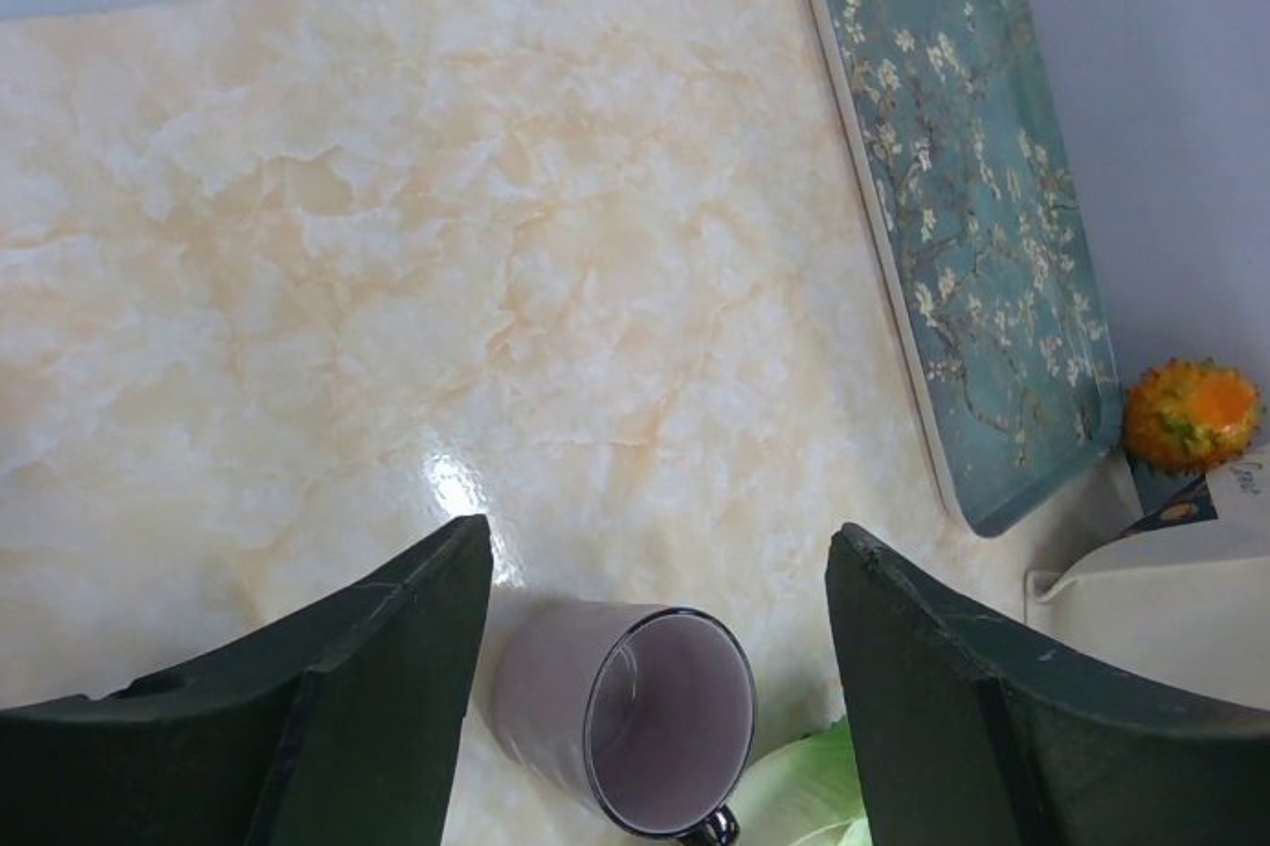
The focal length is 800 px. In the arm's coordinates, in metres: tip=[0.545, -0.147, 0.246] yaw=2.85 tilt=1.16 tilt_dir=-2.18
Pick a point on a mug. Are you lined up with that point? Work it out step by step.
Mug: pixel (624, 692)
Spot straight below the gripper: (340, 568)
Gap right in the image ≈ 0.143 m
Gap up in the image ≈ -0.059 m
Image right, in the arm's axes = (cos(yaw), sin(yaw)) = (cos(2.85), sin(2.85)) = (-0.958, 0.287)
Image up, in the arm's axes = (-sin(yaw), cos(yaw)) = (-0.287, -0.958)
Move = gap right × image right + gap up × image up = 0.143 × (-0.958, 0.287) + (-0.059) × (-0.287, -0.958) = (-0.120, 0.098) m
New position = tip + move = (0.545, -0.147) + (-0.120, 0.098) = (0.425, -0.049) m
Length of the move = √((-0.120)² + 0.098²) = 0.155 m
Lined up (within 0.02 m)? 0.155 ≥ 0.02, so no
